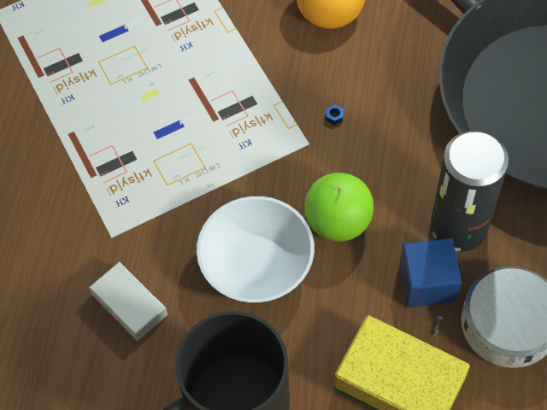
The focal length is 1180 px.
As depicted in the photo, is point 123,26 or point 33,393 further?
point 123,26

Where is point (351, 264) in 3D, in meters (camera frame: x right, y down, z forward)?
(0.072, 0.054, 1.084)

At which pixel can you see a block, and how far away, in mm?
(430,272), 1029 mm

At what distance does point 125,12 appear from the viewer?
4.012 feet

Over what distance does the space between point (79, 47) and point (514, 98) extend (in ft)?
1.440

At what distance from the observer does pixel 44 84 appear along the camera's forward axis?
1184mm

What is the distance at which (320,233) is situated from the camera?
1.068 metres

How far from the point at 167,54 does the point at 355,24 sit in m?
0.194

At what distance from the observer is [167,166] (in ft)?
3.729

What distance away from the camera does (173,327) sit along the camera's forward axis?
1060 mm

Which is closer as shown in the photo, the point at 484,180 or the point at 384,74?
the point at 484,180

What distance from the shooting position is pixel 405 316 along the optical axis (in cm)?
105.9

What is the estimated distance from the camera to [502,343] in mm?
1007

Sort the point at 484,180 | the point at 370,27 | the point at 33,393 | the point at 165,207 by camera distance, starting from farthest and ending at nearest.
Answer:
the point at 370,27
the point at 165,207
the point at 33,393
the point at 484,180

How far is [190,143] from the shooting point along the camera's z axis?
114.8 centimetres

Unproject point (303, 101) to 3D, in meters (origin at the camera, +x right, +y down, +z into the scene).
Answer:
(0.030, -0.102, 1.167)

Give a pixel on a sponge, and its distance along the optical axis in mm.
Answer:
(398, 371), 997 mm

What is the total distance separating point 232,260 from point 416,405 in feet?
0.720
